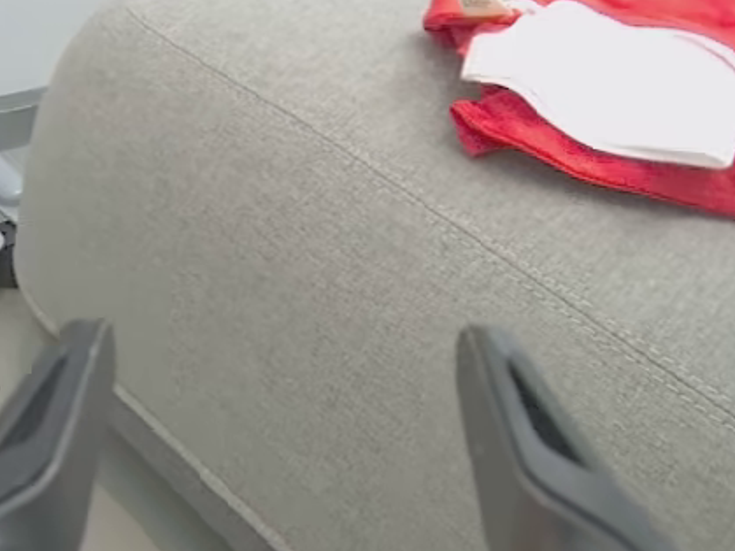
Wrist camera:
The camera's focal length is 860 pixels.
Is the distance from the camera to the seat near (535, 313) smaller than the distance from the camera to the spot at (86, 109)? Yes
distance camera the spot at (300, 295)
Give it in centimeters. The depth is 42.1 centimeters.
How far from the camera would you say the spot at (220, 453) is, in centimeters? 48.5 centimeters, roughly.
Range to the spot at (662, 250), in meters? Maybe 0.399 meters.
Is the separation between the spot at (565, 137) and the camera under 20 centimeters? No
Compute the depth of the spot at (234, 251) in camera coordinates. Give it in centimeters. Maybe 44.0 centimeters.
